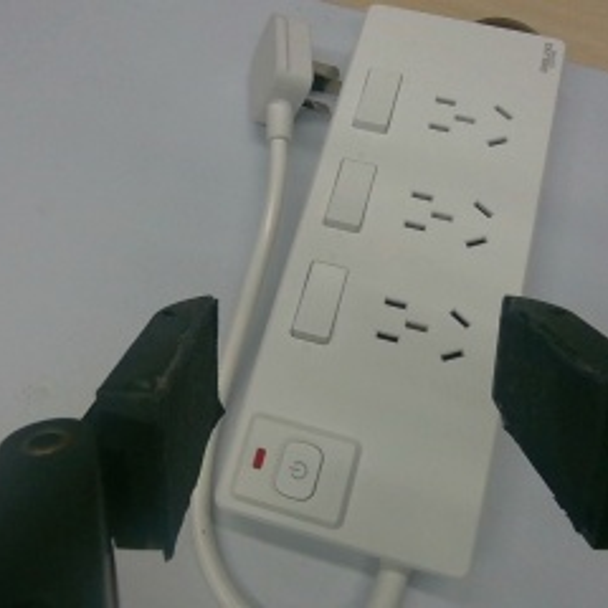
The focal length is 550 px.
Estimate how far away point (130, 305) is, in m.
0.227
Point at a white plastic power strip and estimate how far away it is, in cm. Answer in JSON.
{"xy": [366, 419], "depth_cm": 18.5}
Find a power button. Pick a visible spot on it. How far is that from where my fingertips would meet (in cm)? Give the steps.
Where the fingertips would meet: pixel (351, 335), depth ~ 11.2 cm
Power button: pixel (302, 457), depth ~ 18.1 cm
Ahead = object depth - fingertip depth = 18.1 - 11.2 = 6.9 cm
Right of the fingertips ~ -1.1 cm
Down from the fingertips ~ 4.4 cm
Straight-line distance = sqrt(ahead**2 + right**2 + down**2) = sqrt(6.9**2 + (-1.1)**2 + 4.4**2) = 8.3 cm
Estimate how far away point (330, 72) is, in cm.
23.9
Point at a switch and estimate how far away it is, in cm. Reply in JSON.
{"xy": [350, 191], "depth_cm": 20.8}
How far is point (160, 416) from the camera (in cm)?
7.0
